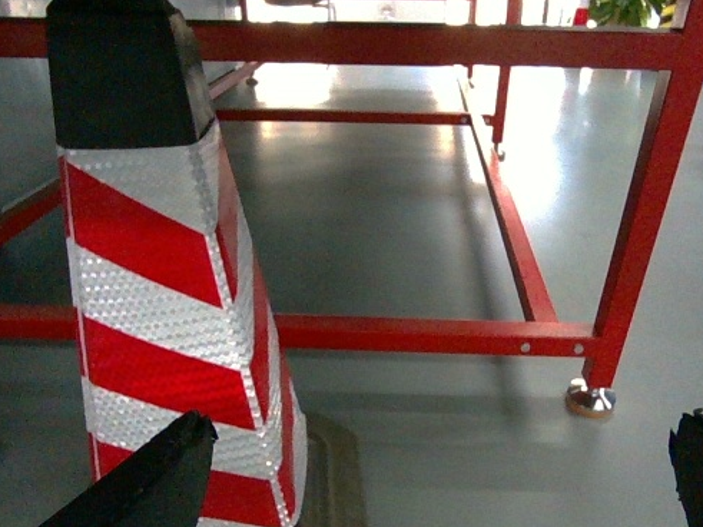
Judging by eye, point (613, 391) is 922mm from the camera.
Judging by eye, point (209, 132) is 485mm from the camera.
Judging by eye, point (305, 490) is 689mm from the camera.
